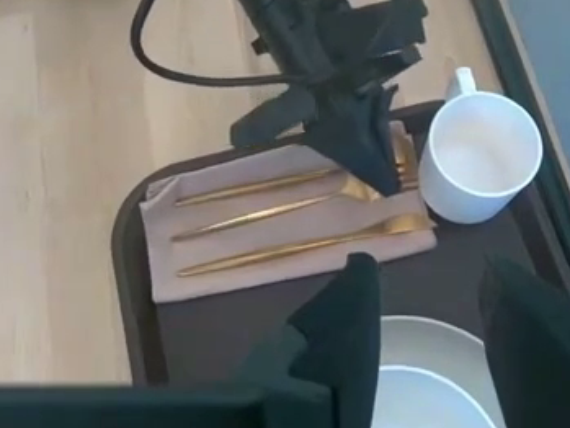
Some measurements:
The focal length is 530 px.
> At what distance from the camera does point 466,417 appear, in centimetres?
34cm
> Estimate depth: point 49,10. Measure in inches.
22in
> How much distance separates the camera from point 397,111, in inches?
19in
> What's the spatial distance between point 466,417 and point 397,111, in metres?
0.27m
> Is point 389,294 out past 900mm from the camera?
no
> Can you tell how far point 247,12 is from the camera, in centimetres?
38cm
